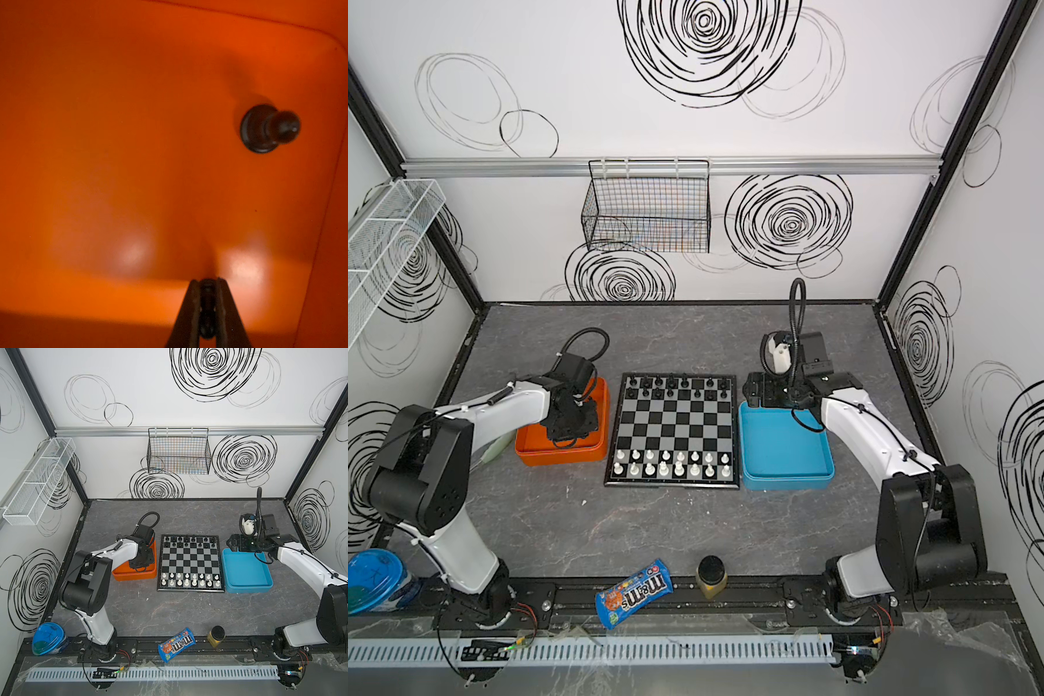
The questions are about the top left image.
Q1. Which is closer to the camera if you compare the lone black pawn at [269, 129] and the spot at [238, 80]?
A1. the lone black pawn at [269, 129]

Q2. camera to the spot at [162, 97] distance pls
A2. around 89 millimetres

Q3. Estimate depth: the spot at [8, 54].
A3. around 96 millimetres

Q4. How far does the camera sit from the spot at [92, 295]?
A4. around 112 millimetres

Q5. Under 40 millimetres from the camera, the spot at [96, 38]? Answer yes or no.
A5. no

Q6. How far away does the spot at [169, 237] sit from the point where this was shot?
A6. around 100 millimetres

Q7. quick q: the spot at [192, 210] under 40 millimetres from the cam? Answer yes or no.
A7. no

